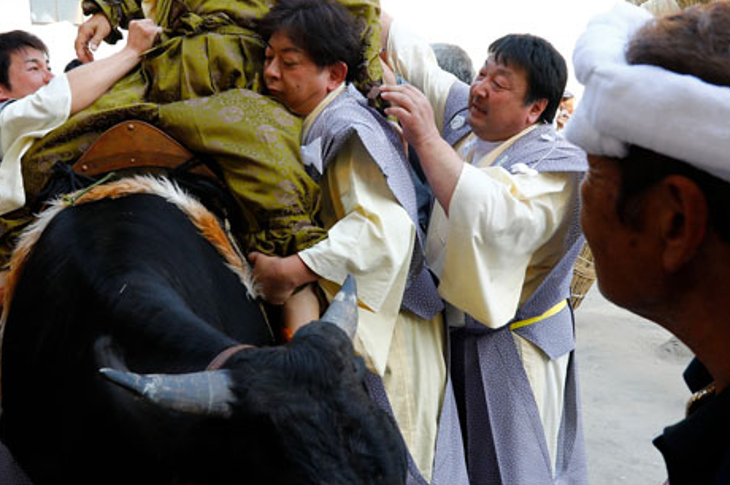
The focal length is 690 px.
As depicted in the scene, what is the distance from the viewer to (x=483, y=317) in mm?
2776

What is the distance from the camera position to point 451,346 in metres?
3.41

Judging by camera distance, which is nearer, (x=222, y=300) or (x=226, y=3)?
(x=222, y=300)

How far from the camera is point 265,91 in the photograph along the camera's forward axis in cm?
290

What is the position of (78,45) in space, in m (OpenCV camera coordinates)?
(-1.45, -1.00, 3.33)

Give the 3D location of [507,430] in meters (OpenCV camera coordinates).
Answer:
(0.63, 0.85, 3.21)

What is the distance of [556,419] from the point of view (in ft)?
11.1

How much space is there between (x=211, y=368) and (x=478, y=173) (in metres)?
1.48

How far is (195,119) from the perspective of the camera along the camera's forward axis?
8.58ft

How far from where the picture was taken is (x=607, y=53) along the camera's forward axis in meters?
1.17

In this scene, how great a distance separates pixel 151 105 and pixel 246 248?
0.71 meters

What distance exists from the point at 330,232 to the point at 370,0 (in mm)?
1195

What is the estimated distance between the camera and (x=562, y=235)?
9.66ft

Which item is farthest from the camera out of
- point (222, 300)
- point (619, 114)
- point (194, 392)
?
point (222, 300)

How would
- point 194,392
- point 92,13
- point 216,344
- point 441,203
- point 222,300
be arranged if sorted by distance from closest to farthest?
point 194,392 → point 216,344 → point 222,300 → point 441,203 → point 92,13

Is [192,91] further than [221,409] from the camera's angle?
Yes

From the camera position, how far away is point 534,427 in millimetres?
3212

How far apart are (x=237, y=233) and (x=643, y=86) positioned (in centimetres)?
199

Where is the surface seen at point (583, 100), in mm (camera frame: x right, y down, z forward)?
(361, -239, 1173)

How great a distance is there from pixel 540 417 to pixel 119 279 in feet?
6.87

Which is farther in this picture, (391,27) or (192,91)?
(391,27)

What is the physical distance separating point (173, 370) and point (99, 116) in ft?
4.73

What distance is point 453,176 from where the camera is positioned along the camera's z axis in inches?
106
